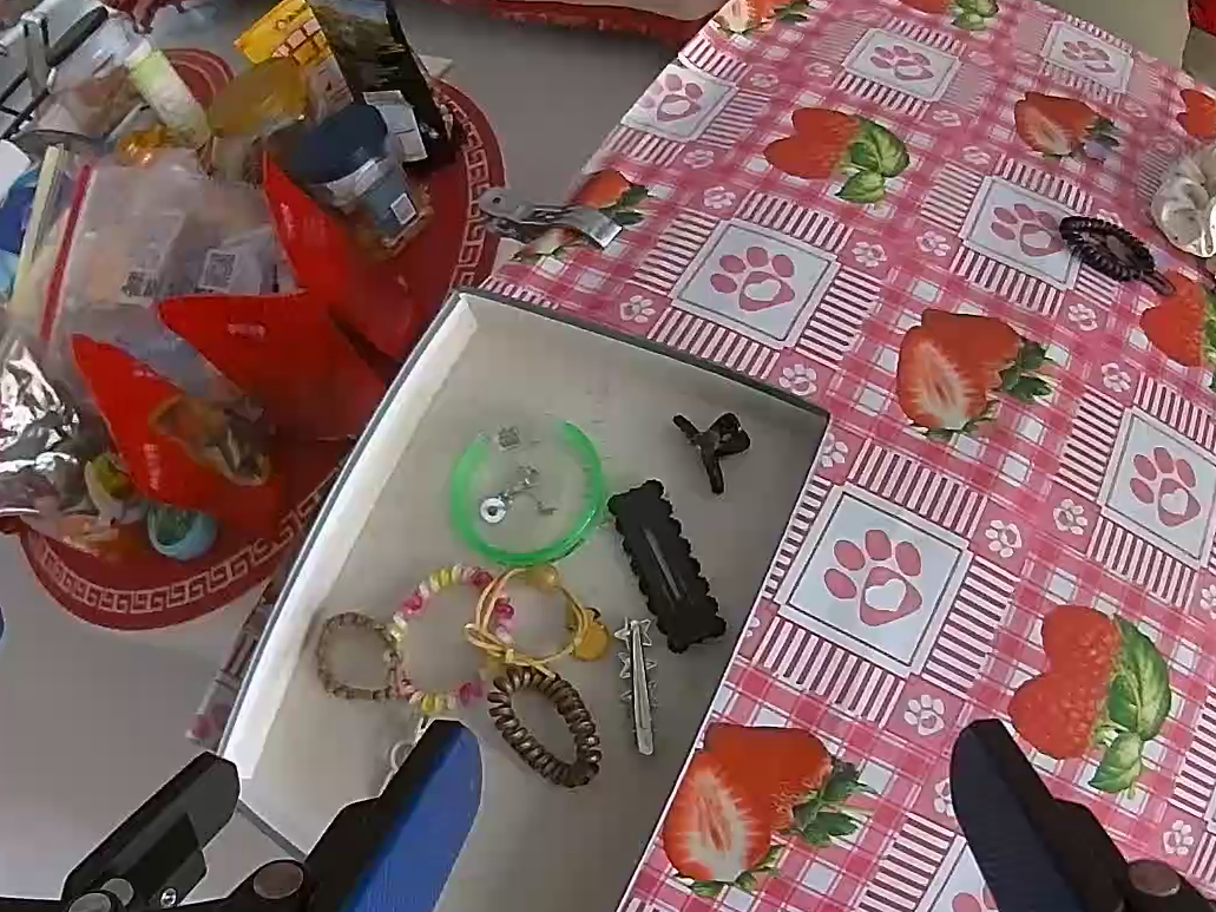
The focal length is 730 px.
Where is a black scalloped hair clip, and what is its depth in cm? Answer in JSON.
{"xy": [668, 582], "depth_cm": 33.0}
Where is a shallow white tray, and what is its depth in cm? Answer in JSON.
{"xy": [342, 550], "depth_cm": 34.1}
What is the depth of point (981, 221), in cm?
39.2
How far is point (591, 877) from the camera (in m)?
0.295
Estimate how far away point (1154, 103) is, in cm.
42.6
